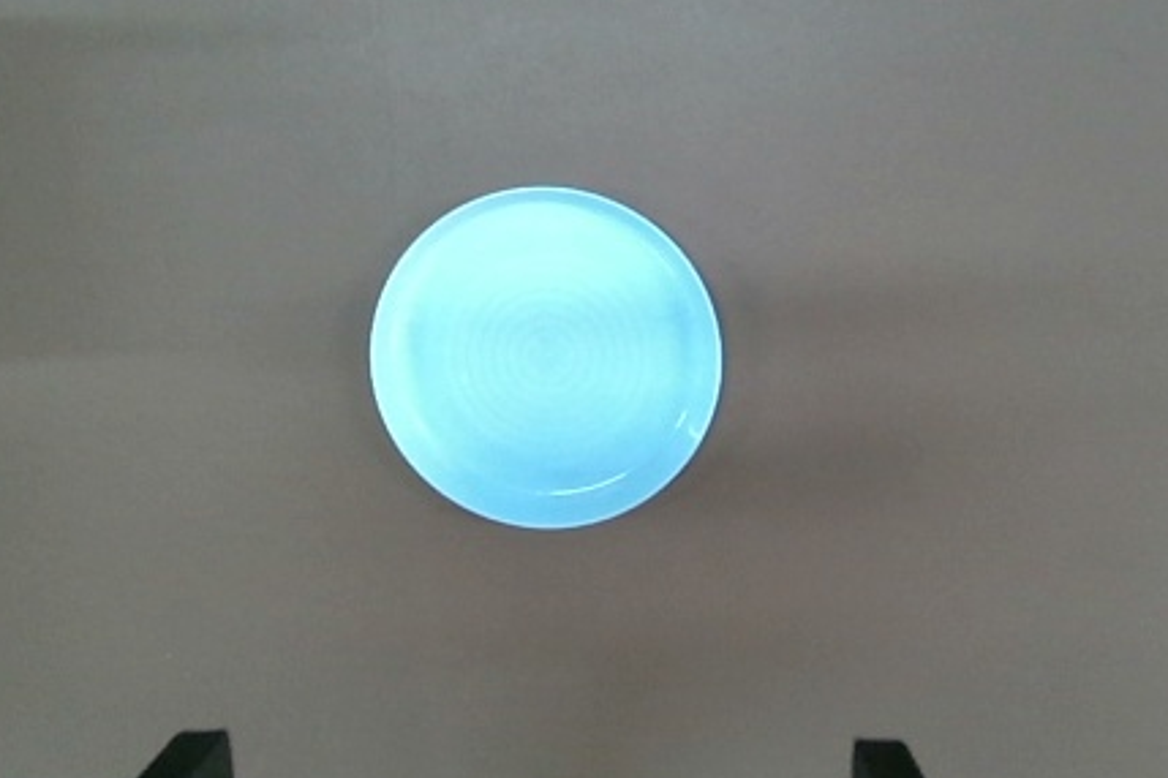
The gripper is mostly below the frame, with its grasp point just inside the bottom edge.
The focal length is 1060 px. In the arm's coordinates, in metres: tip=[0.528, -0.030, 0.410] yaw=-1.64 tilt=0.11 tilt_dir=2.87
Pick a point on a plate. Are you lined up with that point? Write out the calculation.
Plate: at (545, 352)
Spot straight below the gripper: (611, 324)
Gap right in the picture ≈ -0.035 m
Gap up in the picture ≈ -0.015 m
Picture right, in the arm's axes = (cos(yaw), sin(yaw)) = (cos(-1.64), sin(-1.64)) = (-0.069, -0.998)
Picture up, in the arm's axes = (-sin(yaw), cos(yaw)) = (0.998, -0.069)
Move = gap right × picture right + gap up × picture up = -0.035 × (-0.069, -0.998) + (-0.015) × (0.998, -0.069) = (-0.013, 0.036) m
New position = tip + move = (0.528, -0.030) + (-0.013, 0.036) = (0.515, 0.006) m
Length of the move = √((-0.013)² + 0.036²) = 0.038 m
Lined up (within 0.02 m)? 0.038 ≥ 0.02, so no
